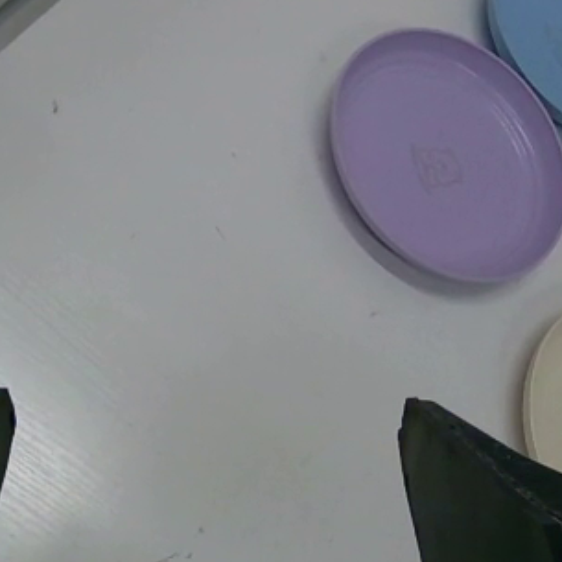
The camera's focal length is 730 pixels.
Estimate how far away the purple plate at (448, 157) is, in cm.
52.6
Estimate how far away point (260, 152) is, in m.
0.48
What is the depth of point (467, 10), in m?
0.59
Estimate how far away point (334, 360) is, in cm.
46.0
